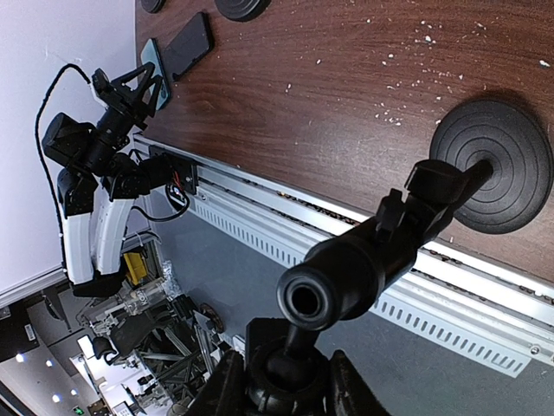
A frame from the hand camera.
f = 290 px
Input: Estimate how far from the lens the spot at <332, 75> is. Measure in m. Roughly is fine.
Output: Estimated at 0.28 metres.
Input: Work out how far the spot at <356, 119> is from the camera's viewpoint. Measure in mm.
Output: Around 285 millimetres.
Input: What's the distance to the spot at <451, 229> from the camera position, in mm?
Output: The spot at <451, 229> sits about 252 millimetres away.
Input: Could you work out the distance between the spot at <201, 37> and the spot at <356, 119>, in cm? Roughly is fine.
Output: approx 28 centimetres
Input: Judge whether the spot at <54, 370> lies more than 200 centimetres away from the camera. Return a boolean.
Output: true
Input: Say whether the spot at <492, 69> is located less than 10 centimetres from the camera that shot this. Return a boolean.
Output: false
